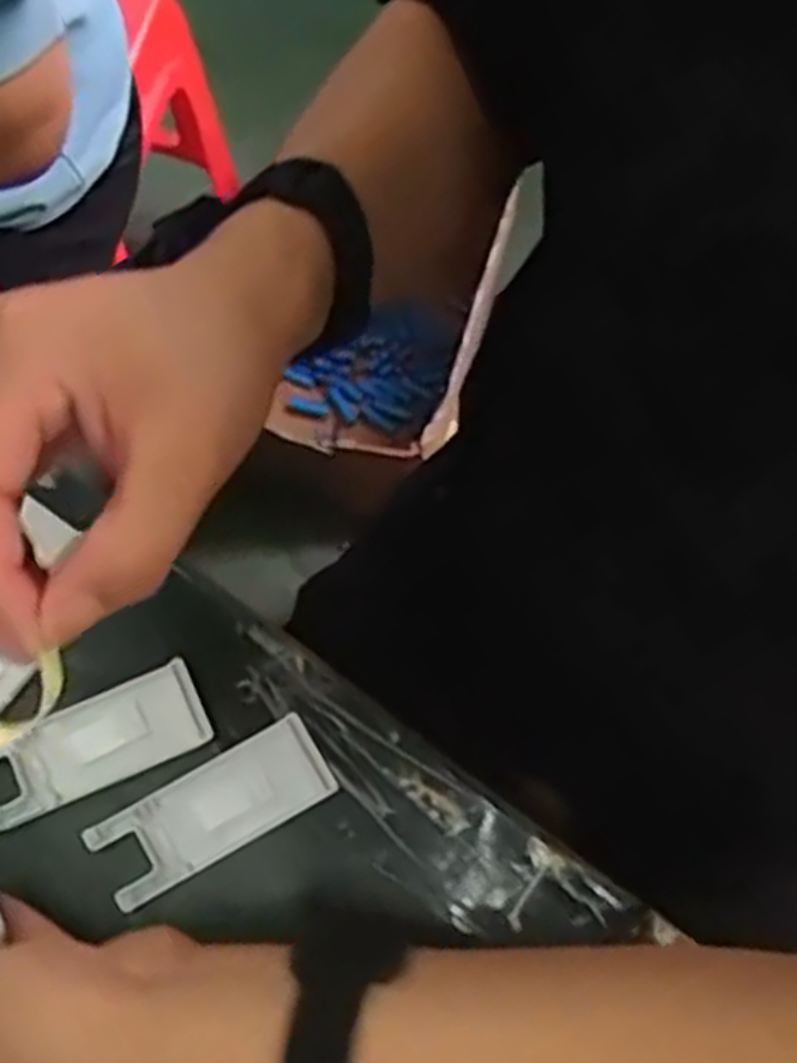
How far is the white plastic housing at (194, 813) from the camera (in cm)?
45.2
